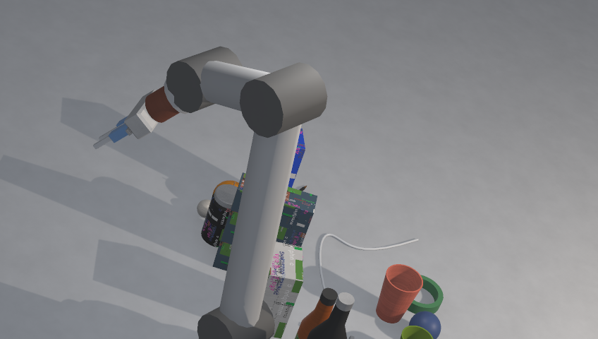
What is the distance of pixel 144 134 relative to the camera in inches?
96.77

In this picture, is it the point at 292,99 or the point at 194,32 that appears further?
the point at 194,32

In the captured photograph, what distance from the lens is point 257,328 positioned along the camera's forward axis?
241.4cm

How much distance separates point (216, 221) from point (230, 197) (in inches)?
2.39

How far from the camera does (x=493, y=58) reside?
143.47 inches

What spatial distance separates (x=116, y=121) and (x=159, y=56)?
302 millimetres

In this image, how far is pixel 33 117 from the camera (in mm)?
2918

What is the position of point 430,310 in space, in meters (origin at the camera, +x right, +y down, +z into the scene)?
(0.279, 0.298, 2.770)

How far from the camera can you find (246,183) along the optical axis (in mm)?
2237

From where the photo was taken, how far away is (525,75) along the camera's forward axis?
3.625 meters

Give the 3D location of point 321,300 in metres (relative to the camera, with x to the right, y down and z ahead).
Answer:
(0.041, 0.241, 2.408)

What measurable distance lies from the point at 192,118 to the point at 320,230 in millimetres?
432

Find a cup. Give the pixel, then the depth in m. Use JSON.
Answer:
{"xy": [398, 292], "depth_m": 2.661}

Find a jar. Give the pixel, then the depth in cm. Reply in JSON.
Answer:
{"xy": [218, 214], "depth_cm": 269.9}

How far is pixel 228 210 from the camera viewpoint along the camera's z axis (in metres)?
2.691

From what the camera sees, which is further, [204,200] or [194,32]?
[194,32]

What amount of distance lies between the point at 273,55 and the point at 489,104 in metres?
0.594

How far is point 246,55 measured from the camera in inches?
131.05
